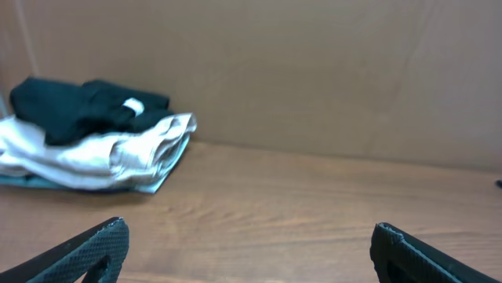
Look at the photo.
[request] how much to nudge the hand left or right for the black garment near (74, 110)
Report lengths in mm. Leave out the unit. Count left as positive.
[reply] 263
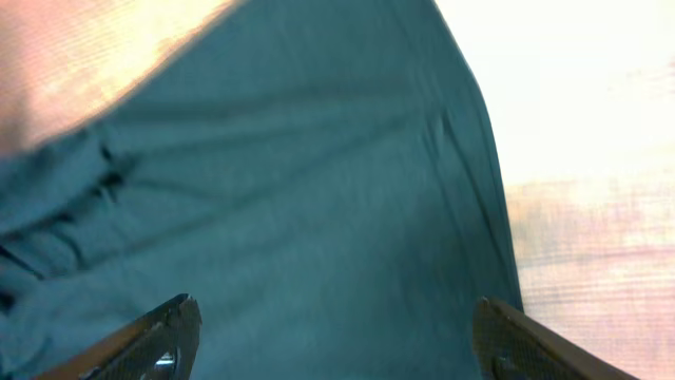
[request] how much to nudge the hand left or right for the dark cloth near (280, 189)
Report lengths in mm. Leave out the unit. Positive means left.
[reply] 41
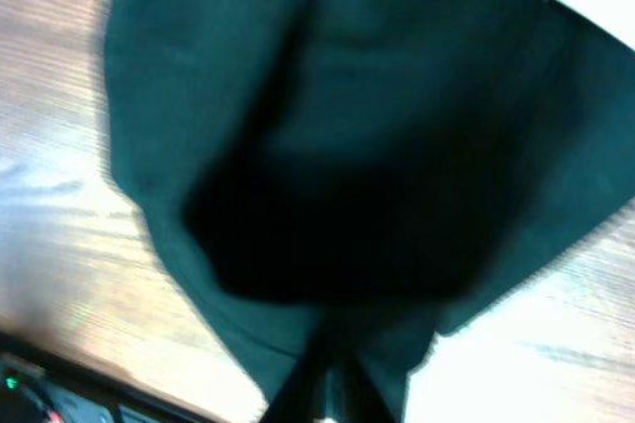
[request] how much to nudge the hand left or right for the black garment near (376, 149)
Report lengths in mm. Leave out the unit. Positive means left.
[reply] -21
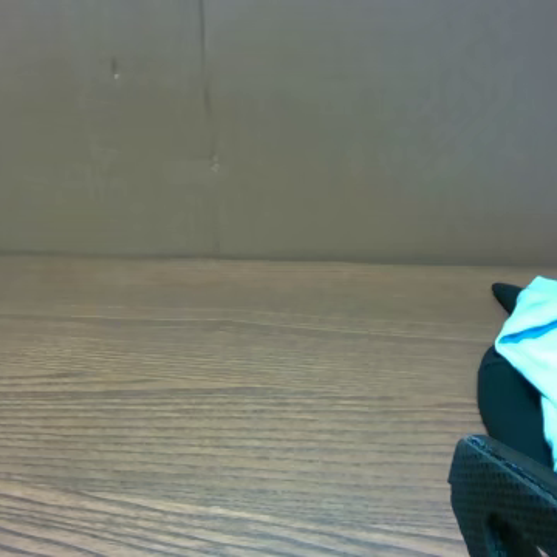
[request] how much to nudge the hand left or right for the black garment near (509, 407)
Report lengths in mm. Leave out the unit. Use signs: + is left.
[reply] -210
